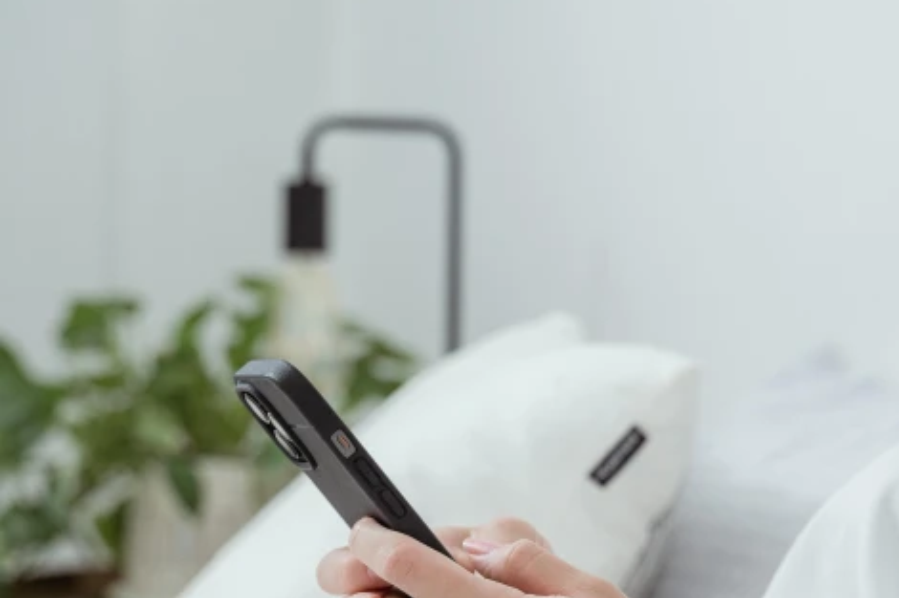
How wide is the lamp arm at column 452, row 188, so I know how far to open the claw? Roughly is fine. Use a full sentence.
Width-wise, the lamp arm at column 452, row 188 comes in at 16 cm.
how far between the lamp arm at column 452, row 188 and the white planter at column 178, row 533
Roughly is fine. Use a full sentence.
Taking depth into account, the lamp arm at column 452, row 188 and the white planter at column 178, row 533 are 44 cm apart.
Check which of the white pillow at column 450, row 476 and the lamp arm at column 452, row 188 is farther from the camera. Use a full sentence.
As for the white pillow at column 450, row 476 and the lamp arm at column 452, row 188, the farther away is the lamp arm.
Find the depth of the white planter at column 178, row 533. Roughly is fine. Use a full sentence.
Measured from the camera, the white planter at column 178, row 533 is 251 cm away.
